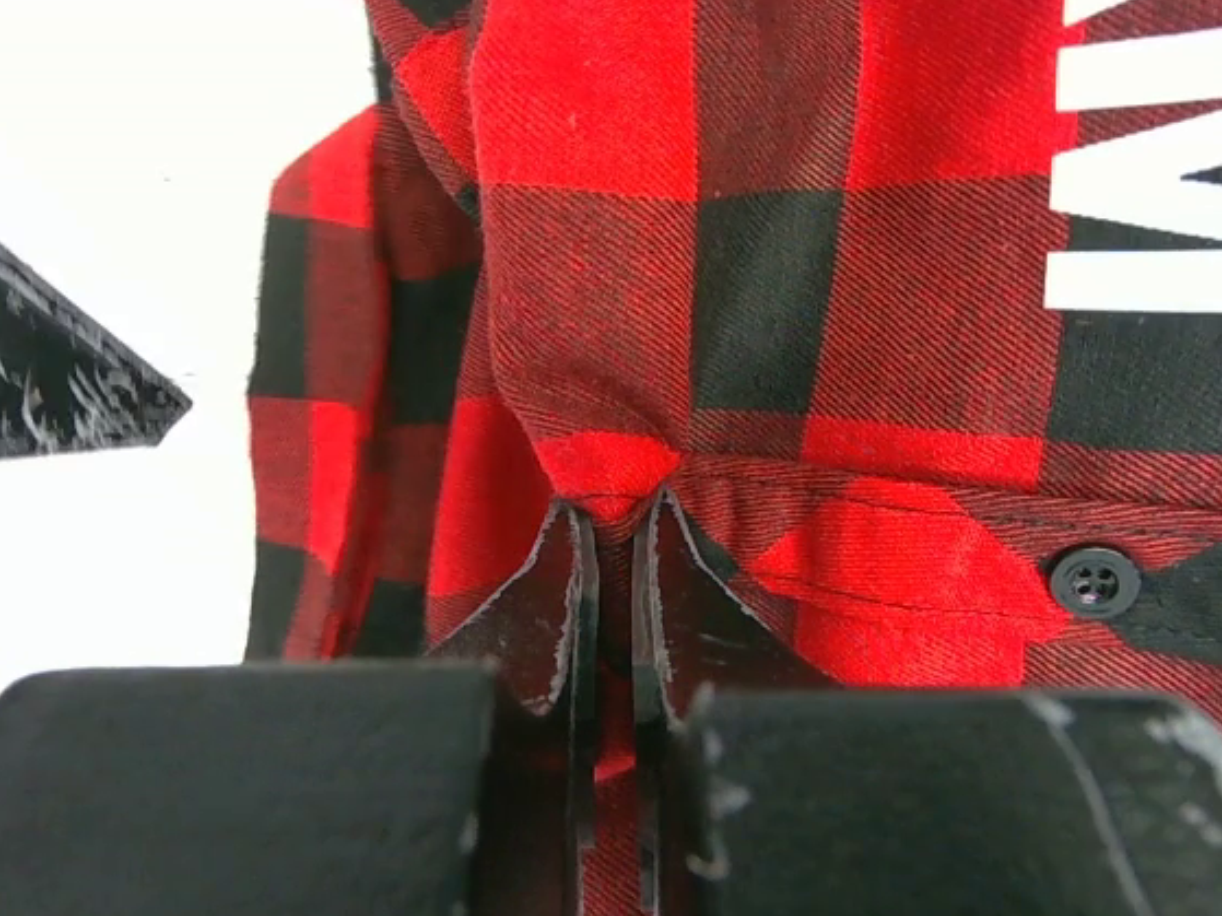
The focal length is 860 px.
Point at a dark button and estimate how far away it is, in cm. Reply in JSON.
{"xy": [1096, 582], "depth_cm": 12.4}
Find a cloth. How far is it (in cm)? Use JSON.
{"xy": [868, 215], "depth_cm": 13.5}
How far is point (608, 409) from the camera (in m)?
0.13
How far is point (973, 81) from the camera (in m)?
0.12
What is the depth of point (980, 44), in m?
0.12
